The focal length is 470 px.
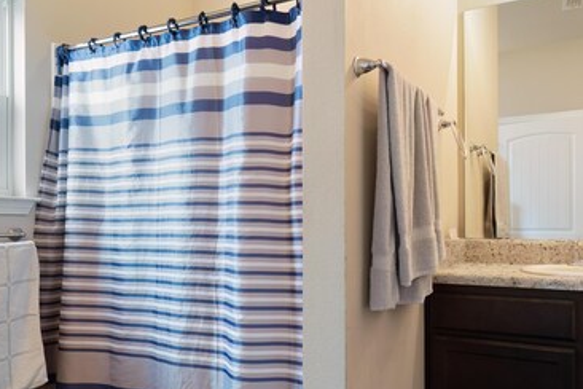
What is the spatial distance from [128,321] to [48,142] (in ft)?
2.87

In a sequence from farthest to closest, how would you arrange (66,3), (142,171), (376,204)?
(66,3)
(142,171)
(376,204)

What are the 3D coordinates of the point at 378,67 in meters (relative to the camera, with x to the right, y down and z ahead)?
(0.24, -0.34, 1.32)

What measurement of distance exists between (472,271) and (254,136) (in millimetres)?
940

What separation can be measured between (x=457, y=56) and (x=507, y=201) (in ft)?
2.35

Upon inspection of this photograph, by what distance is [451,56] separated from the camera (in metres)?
2.12

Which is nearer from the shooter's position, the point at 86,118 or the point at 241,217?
the point at 241,217

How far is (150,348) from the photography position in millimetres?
1889

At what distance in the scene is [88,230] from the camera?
207cm

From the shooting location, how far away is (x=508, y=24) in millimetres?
2141

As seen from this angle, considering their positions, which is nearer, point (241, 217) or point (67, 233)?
point (241, 217)

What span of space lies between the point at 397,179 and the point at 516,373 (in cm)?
85

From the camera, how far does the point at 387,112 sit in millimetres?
1306

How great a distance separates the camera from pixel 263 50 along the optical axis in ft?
5.54

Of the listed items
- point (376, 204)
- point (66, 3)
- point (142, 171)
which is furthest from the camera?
point (66, 3)

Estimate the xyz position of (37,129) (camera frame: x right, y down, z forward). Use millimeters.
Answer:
(-1083, -268, 2187)

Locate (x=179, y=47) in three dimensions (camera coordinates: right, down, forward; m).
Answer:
(-0.41, -0.55, 1.90)

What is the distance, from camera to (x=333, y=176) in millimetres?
1234

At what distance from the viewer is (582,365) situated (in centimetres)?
142

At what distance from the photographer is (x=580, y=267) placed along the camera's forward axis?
5.97 ft

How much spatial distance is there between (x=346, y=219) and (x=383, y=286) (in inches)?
8.4

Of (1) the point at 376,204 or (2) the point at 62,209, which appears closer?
(1) the point at 376,204

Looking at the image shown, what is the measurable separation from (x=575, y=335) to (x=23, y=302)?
2037 mm
